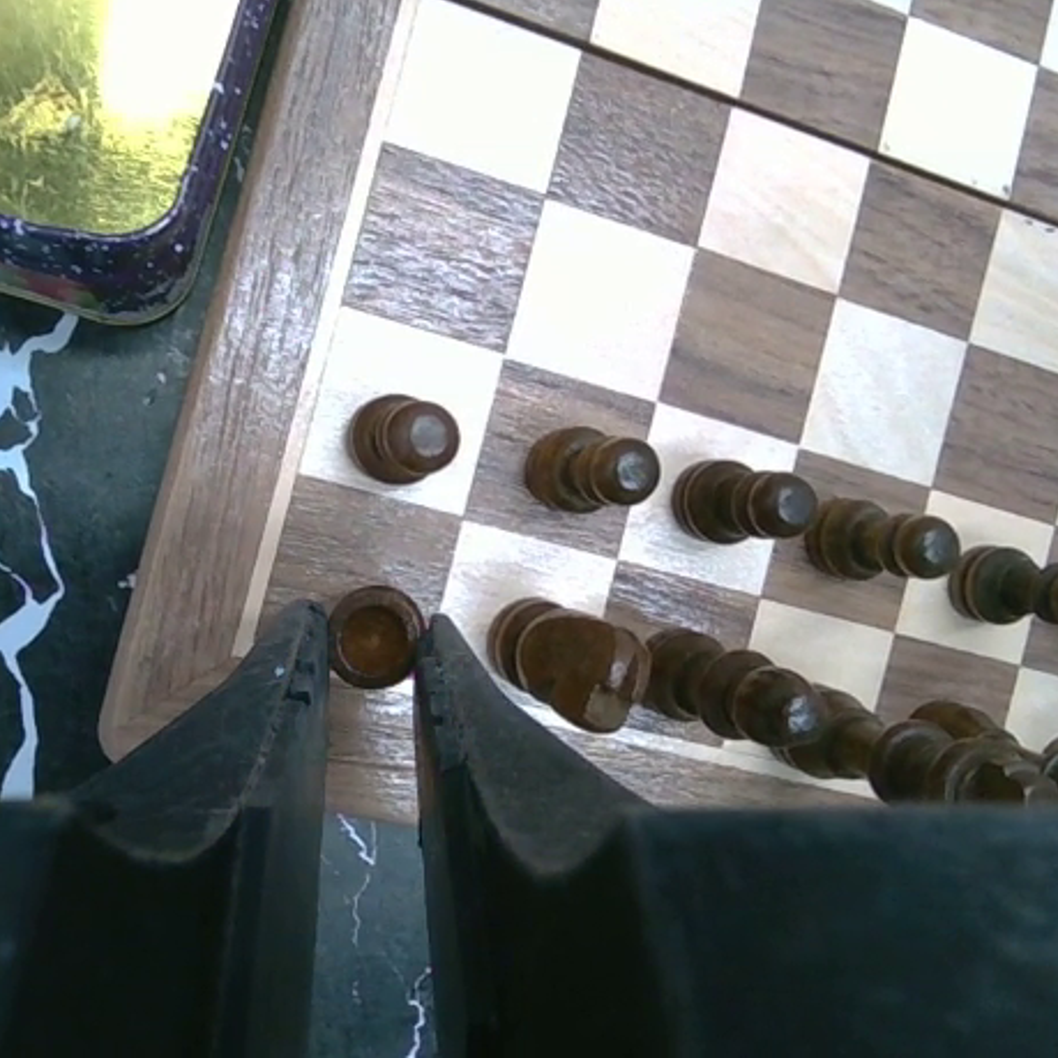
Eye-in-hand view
### What's the actual width across the dark pawn located at (399, 429)? Use millimetres.
13 mm.

### Is the board located at (595, 250) nearer the camera than the dark pawn located at (399, 429), or is it the reverse?
The dark pawn.

### How much is the distance from the dark pawn located at (399, 429) to the board located at (595, 250)? Use millimetres.
58 mm.

